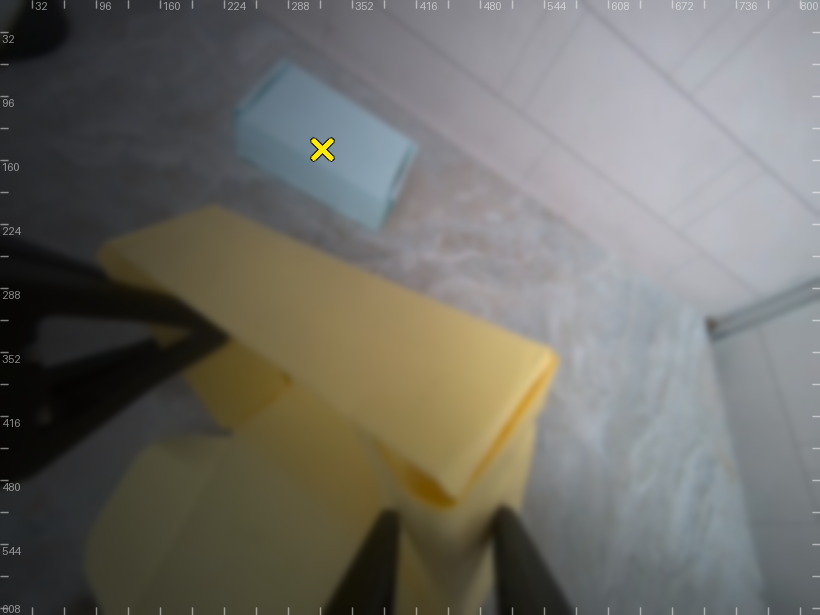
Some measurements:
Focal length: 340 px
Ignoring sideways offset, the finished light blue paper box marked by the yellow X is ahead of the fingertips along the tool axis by 31.0cm.
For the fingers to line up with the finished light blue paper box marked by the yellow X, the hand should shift 10.9cm to the left.
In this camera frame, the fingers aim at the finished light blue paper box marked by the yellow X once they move up.
